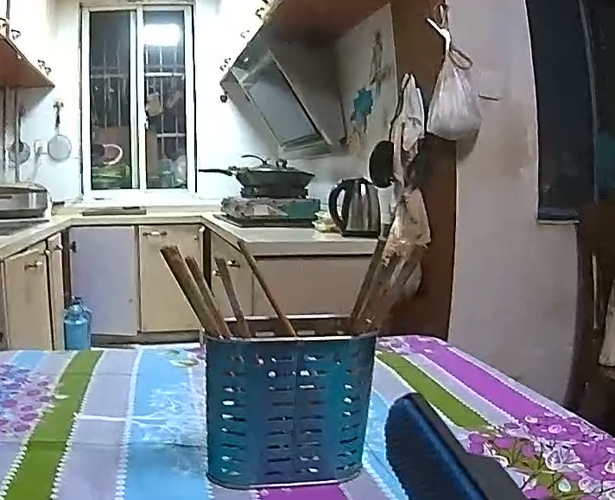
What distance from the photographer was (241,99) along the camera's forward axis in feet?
11.313

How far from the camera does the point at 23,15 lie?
2.141 m

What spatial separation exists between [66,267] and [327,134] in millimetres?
1605

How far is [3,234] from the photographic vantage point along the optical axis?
1909mm

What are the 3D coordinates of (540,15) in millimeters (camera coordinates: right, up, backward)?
(916, 839, -1705)

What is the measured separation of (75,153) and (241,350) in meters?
3.227

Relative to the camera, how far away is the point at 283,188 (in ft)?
7.642

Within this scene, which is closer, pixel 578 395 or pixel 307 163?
pixel 578 395

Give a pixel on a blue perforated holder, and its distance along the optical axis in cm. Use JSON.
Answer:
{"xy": [288, 414], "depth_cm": 43.4}

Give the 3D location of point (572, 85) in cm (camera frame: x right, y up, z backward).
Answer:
(105.3, 60.7, -179.2)

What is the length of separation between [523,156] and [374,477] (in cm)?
144.5

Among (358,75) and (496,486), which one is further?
(358,75)

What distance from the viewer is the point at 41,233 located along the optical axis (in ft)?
6.732

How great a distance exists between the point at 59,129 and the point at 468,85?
2688 millimetres

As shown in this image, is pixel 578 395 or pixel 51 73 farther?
pixel 51 73

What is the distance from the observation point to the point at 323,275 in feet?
5.807

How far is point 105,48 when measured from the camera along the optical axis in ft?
10.689

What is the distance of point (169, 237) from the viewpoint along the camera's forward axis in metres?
3.011
